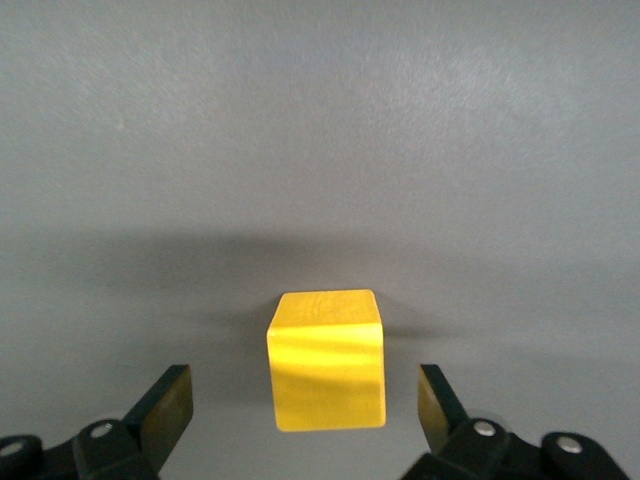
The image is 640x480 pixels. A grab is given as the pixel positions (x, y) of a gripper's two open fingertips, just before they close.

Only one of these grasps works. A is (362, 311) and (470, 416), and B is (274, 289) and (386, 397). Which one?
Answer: B

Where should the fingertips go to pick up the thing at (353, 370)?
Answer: [[257, 352], [397, 346]]

